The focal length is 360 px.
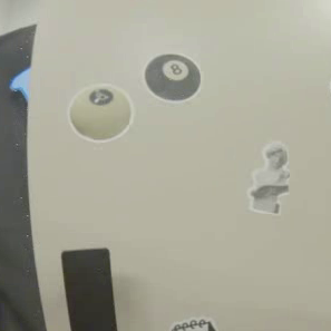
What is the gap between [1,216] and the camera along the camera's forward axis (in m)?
1.024

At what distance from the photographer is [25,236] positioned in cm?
99.6

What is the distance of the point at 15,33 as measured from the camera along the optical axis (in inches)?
47.27

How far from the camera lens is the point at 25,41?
46.38 inches

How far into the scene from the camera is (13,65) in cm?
116.2

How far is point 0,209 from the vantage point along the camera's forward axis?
3.381 ft

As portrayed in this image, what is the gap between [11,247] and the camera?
0.995 m
